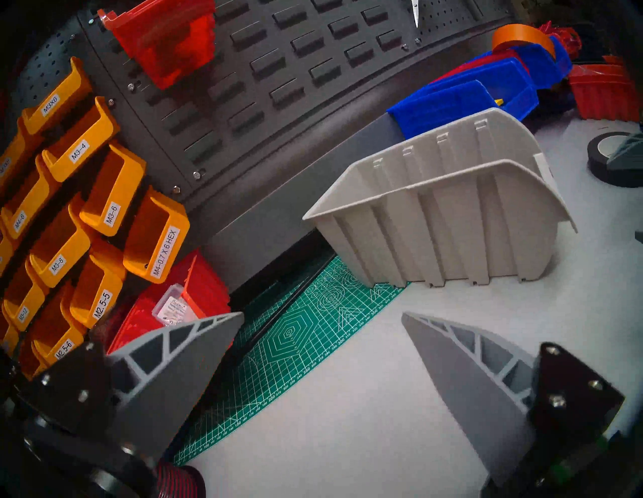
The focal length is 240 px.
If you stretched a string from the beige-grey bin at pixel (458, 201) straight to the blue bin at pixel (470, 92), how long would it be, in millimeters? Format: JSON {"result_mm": 166}
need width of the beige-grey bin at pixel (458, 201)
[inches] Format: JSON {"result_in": 9.0}
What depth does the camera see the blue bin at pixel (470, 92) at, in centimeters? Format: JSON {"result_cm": 24.1}
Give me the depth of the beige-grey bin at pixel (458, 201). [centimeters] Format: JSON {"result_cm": 17.7}
